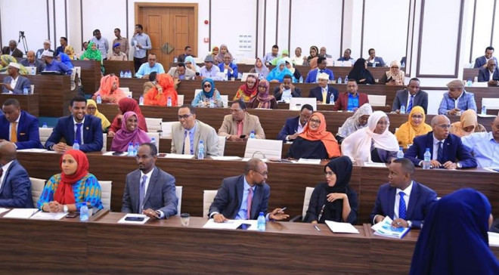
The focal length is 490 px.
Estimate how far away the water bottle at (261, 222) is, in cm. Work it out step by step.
Endpoints: (261, 211), (261, 231)
Physical size ≈ 12.9 cm
Size in pixels = 231 − 211 = 20 px
Depth = focal length × physical size / size in pixels = 490 × 12.9 / 20 = 316.1 cm
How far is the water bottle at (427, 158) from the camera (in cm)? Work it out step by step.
Endpoints: (427, 148), (427, 169)
Physical size ≈ 20.1 cm
Size in pixels = 169 − 148 = 21 px
Depth = focal length × physical size / size in pixels = 490 × 20.1 / 21 = 469.0 cm
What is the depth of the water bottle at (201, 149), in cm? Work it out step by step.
Endpoints: (201, 140), (200, 159)
Physical size ≈ 19.6 cm
Size in pixels = √((201 − 200)² + (159 − 140)²) = 19 px
Depth = focal length × physical size / size in pixels = 490 × 19.6 / 19 = 505.5 cm
